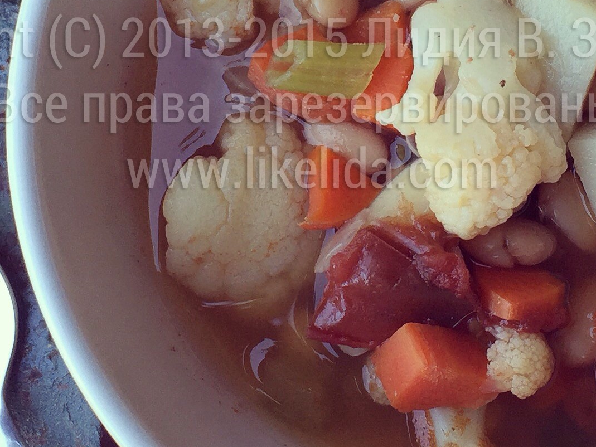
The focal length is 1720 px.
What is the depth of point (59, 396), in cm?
27.8
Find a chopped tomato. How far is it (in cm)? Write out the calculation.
Location: (393, 284)
Edges: (314, 312), (463, 260)
Apparent size = sqrt((463 - 314)**2 + (312 - 260)**2) = 158 px
Real size ~ 2.4 cm
Depth = focal length * real size / apparent size = 1720 * 2.4 / 158 = 26.1 cm
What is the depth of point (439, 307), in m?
0.263
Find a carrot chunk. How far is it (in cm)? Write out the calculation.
Location: (390, 60)
Edges: (371, 122), (389, 0)
Apparent size = sqrt((389 - 371)**2 + (122 - 0)**2) = 123 px
Real size ~ 1.9 cm
Depth = focal length * real size / apparent size = 1720 * 1.9 / 123 = 26.6 cm
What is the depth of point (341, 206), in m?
0.268
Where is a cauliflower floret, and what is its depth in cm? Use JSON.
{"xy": [472, 104], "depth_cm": 24.9}
